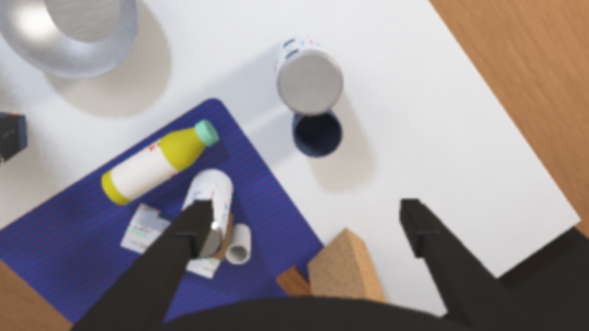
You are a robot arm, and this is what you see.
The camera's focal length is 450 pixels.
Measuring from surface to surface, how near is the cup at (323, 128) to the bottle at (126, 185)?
9.2 centimetres
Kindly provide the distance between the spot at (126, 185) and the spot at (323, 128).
25.2 centimetres
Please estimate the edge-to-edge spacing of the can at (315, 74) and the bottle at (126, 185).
10.3 centimetres
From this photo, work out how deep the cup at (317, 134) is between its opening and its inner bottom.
6.3 centimetres
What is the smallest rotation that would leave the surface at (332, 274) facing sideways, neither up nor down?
0 degrees
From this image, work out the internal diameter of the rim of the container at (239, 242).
2.6 centimetres
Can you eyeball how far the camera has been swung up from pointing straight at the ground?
23 degrees
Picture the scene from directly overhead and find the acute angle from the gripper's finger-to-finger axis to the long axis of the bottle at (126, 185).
31 degrees
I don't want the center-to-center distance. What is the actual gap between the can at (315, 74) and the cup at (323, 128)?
1.0 centimetres
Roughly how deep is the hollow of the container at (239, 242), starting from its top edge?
5.0 centimetres
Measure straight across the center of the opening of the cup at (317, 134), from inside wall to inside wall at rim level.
5.5 centimetres
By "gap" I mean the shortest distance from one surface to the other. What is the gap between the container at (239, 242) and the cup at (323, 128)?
15.0 centimetres
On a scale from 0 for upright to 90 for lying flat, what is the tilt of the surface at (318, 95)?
90 degrees
